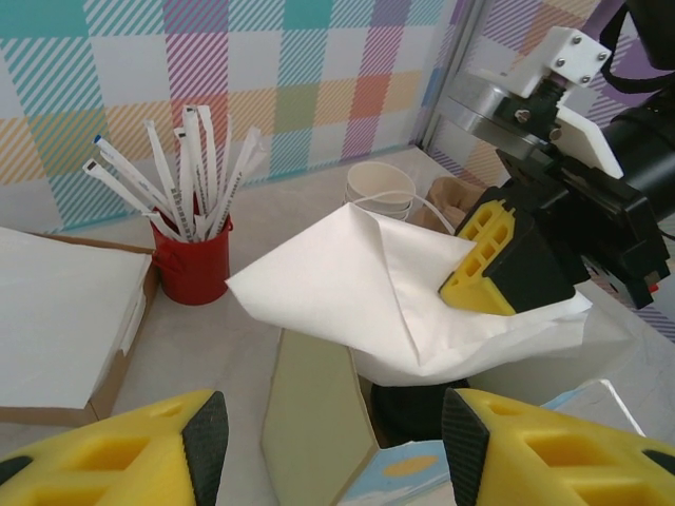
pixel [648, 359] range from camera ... 62.5cm
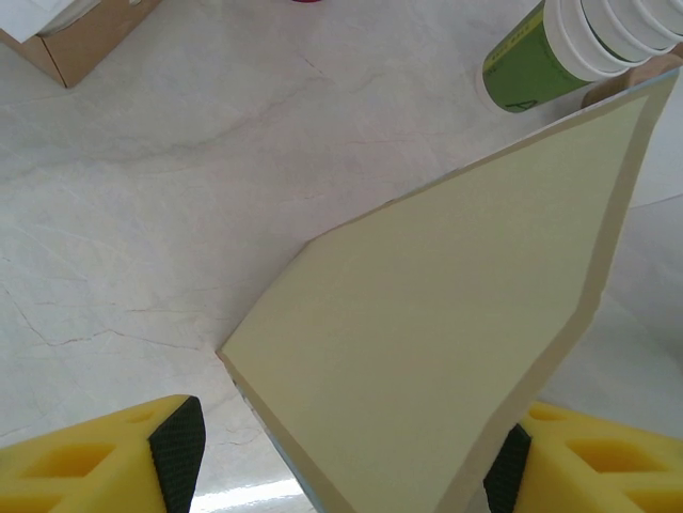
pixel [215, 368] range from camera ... 30.0cm
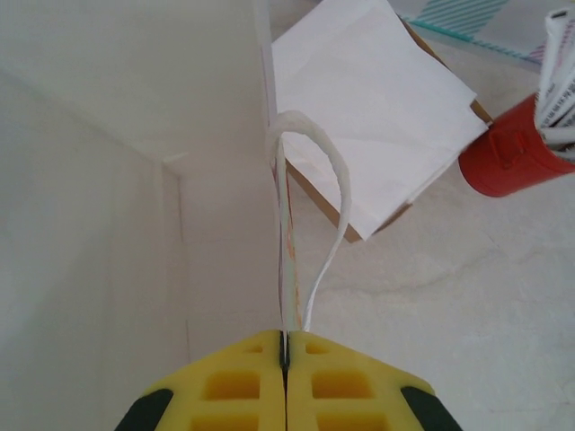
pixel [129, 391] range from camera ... 23.3cm
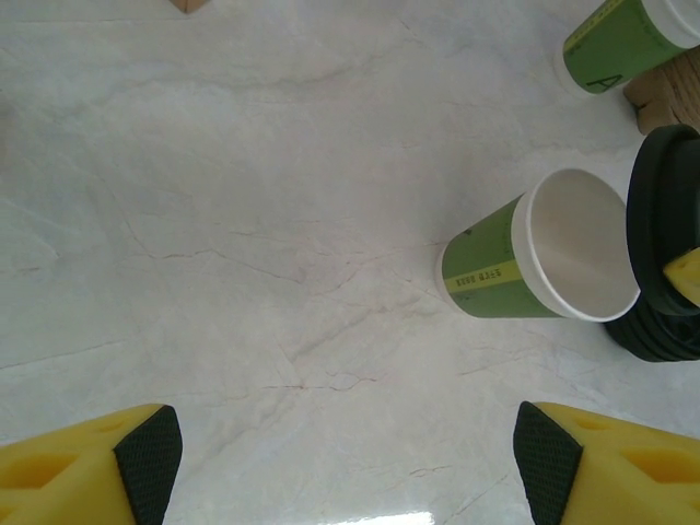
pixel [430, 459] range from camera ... 29.2cm
